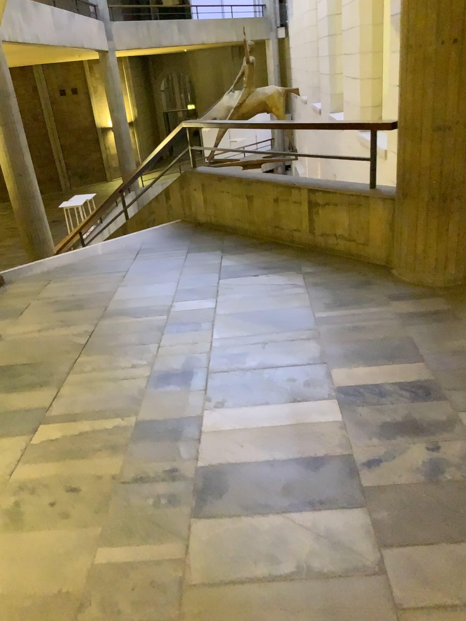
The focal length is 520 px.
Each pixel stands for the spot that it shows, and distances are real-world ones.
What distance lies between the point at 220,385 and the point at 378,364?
2.53 ft

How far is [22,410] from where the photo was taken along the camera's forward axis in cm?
248

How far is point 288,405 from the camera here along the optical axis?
2.29m

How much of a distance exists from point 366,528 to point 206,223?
3689 millimetres

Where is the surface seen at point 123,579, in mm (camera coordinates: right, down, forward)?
(-331, 845, 1579)

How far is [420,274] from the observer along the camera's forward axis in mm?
3242

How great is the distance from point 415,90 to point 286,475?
2.20 metres

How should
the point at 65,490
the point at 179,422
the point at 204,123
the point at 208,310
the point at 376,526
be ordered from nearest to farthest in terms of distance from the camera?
the point at 376,526 → the point at 65,490 → the point at 179,422 → the point at 208,310 → the point at 204,123

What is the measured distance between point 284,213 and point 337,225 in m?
0.56

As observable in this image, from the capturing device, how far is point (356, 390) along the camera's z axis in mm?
2330

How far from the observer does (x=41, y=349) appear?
3043 millimetres

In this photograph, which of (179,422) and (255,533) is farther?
(179,422)

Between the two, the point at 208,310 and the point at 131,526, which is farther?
the point at 208,310

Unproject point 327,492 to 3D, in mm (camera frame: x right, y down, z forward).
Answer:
(334, 659, 1803)

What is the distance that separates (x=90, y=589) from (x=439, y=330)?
2.05 m

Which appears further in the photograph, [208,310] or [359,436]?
[208,310]

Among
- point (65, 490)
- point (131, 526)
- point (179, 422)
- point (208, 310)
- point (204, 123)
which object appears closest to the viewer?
point (131, 526)

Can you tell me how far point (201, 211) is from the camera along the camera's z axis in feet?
16.3

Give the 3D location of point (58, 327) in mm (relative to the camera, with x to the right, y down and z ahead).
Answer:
(-1110, 152, 3301)

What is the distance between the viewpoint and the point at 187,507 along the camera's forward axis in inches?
71.7

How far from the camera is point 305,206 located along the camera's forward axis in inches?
158

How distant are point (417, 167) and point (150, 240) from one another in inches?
102

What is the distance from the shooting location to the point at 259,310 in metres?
3.19
